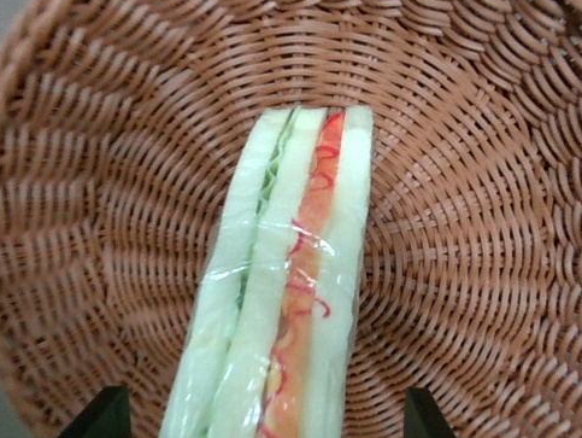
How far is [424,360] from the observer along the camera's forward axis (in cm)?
22.2

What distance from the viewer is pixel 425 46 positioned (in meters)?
0.199

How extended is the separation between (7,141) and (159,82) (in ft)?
0.222

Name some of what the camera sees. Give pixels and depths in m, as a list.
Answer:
- basket (519, 190): 0.201 m
- sandwich (284, 334): 0.134 m

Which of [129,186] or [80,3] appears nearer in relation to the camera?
[80,3]

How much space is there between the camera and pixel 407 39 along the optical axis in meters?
0.200

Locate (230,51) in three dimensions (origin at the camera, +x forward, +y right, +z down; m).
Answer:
(0.211, -0.026, -0.074)

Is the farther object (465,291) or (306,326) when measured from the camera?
(465,291)

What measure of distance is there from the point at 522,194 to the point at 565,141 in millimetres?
27

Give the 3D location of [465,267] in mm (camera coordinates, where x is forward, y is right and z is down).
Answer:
(209, 79, 22)

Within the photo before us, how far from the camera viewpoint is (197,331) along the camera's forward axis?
14.0 cm

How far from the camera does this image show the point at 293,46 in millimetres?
207

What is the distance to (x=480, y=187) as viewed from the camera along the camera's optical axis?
20.2 centimetres

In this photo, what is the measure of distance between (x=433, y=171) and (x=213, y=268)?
0.363 feet

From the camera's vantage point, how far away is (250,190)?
164 mm

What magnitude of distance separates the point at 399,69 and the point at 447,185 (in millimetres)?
54

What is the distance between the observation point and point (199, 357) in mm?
134
